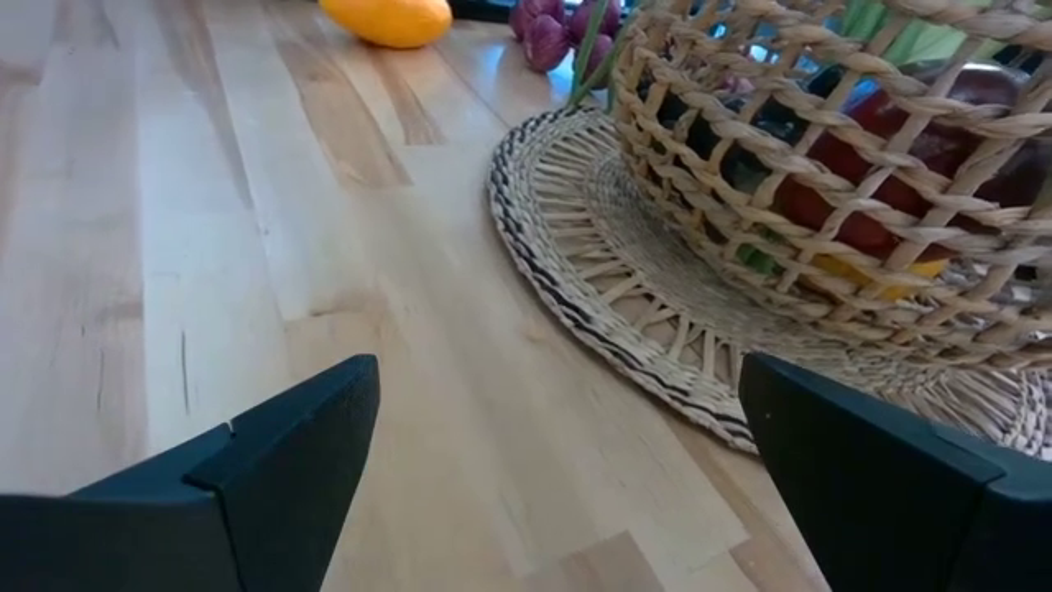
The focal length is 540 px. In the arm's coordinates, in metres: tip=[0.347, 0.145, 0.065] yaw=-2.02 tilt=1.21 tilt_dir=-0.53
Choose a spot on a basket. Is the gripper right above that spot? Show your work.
Basket: at (822, 148)
Where the gripper would land: (499, 556)
Error right in the picture ≈ 0.104 m
Error up in the picture ≈ 0.121 m
Picture right, in the arm's axes = (cos(yaw), sin(yaw)) = (cos(-2.02), sin(-2.02)) = (-0.434, -0.901)
Picture up, in the arm's axes = (-sin(yaw), cos(yaw)) = (0.901, -0.434)
Move = error right · picture right + error up · picture up = 0.104 · (-0.434, -0.901) + 0.121 · (0.901, -0.434) = (0.064, -0.146) m
Target = tip + move = (0.347, 0.145) + (0.064, -0.146) = (0.411, -0.001) m
Distance to move = √(0.064² + (-0.146)²) = 0.159 m
Lined up (within 0.02 m)? 0.159 ≥ 0.02, so no
